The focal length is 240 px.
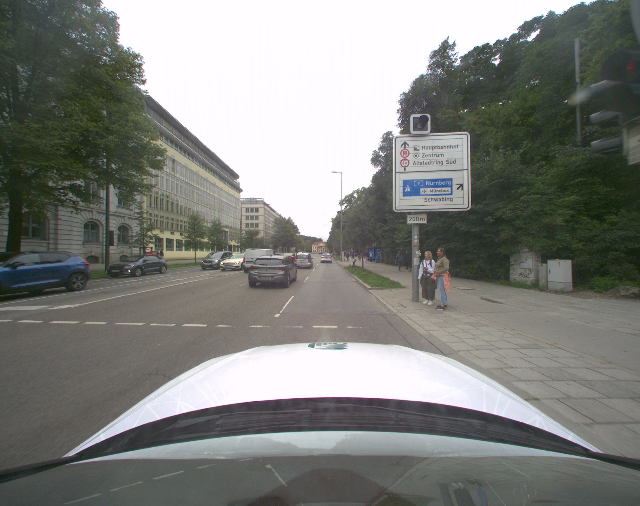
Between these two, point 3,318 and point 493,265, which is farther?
point 493,265

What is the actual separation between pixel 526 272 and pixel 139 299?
1488 centimetres

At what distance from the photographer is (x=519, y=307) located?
260 inches

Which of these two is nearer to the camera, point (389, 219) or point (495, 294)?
point (495, 294)

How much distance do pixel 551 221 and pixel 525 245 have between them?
1.37 m

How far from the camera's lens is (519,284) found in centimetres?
1036

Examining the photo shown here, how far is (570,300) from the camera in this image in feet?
23.7

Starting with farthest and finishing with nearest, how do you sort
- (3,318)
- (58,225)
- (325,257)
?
(325,257), (58,225), (3,318)

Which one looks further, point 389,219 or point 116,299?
point 389,219

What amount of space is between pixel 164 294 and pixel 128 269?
10.9m

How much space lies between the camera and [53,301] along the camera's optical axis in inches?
301

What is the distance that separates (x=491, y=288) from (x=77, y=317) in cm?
1316

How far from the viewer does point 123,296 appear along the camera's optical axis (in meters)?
7.89

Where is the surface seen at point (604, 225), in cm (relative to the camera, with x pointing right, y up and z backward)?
(1046, 96, -895)

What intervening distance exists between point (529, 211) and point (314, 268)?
1732 centimetres

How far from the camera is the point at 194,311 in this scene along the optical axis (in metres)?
6.24

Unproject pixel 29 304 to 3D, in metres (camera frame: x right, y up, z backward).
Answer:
(-8.72, -1.54, -7.08)

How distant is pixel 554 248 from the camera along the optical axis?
30.9ft

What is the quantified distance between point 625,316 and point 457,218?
27.4ft

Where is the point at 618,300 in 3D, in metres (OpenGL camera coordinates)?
(8.62, -1.42, -7.02)

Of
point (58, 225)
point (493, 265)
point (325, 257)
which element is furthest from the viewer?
point (325, 257)

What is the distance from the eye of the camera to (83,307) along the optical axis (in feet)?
20.9

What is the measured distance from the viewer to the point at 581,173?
946cm
